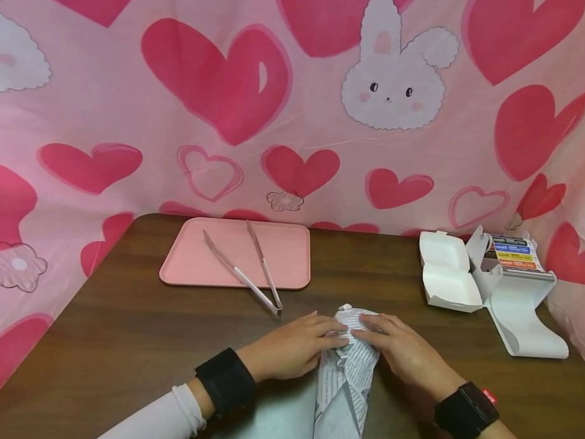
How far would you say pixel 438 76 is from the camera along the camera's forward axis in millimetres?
467

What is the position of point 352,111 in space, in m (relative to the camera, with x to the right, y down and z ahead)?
(0.107, -0.213, 0.523)

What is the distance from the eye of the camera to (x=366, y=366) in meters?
0.48

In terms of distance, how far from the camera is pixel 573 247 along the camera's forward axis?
0.56 m

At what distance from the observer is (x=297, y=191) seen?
27.12 inches

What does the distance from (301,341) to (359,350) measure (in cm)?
11.5

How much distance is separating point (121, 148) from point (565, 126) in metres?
0.88

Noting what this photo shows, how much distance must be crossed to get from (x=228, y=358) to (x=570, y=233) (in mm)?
703

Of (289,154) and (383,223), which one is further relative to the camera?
(383,223)

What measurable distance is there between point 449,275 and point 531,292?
170mm

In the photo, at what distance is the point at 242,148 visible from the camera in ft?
2.00

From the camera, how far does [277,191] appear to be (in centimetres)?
69.4

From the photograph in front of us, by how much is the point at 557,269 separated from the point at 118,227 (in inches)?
39.06

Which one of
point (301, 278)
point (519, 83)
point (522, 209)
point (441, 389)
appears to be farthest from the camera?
point (522, 209)

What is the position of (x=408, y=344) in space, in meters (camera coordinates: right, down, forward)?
(0.174, 0.208, 0.431)

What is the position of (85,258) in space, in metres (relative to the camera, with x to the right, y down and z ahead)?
(-0.397, 0.085, 0.638)

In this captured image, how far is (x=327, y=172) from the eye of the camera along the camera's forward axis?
2.075ft

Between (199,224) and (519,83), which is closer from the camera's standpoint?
(519,83)

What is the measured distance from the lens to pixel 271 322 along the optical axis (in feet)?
1.92

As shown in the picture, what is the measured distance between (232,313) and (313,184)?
335 mm

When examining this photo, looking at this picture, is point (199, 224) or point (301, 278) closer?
point (301, 278)

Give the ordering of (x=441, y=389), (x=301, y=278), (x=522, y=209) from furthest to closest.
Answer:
(x=522, y=209) → (x=301, y=278) → (x=441, y=389)

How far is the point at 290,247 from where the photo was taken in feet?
2.34
